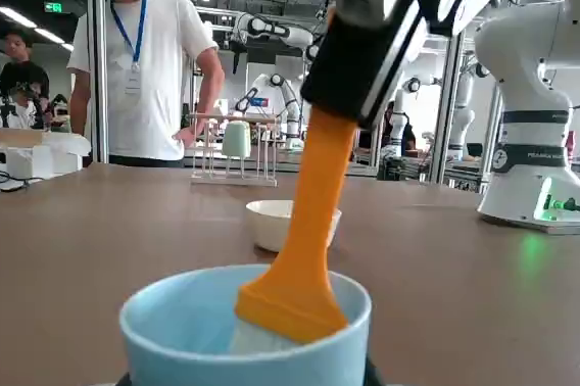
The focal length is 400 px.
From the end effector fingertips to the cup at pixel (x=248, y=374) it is 7.6 centimeters.
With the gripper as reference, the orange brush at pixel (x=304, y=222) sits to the right.
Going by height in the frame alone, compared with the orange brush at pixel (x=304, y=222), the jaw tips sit lower.
